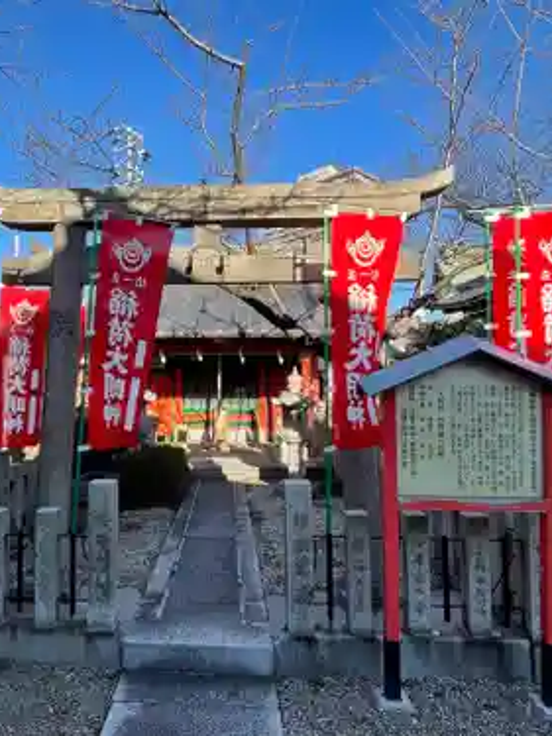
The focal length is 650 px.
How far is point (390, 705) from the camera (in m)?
4.156
